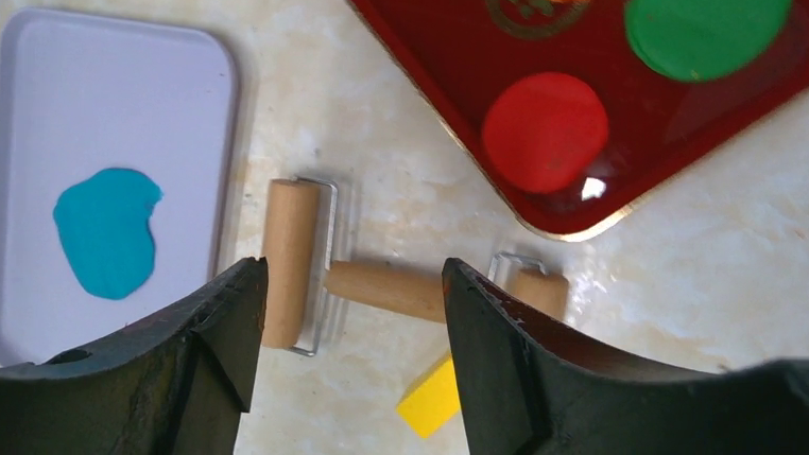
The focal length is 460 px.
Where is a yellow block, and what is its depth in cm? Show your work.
Pixel: (428, 407)
Opposite edges: (420, 379), (451, 416)
Span in pixels = sqrt((451 - 420)^2 + (416 - 379)^2) = 48 px
Real span ≈ 2.7 cm
Distance from the camera = focal length * real span / span in pixels = 460 * 2.7 / 48 = 25.9 cm
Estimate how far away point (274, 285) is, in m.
0.29
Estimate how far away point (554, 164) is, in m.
0.24
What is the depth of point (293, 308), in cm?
29.0
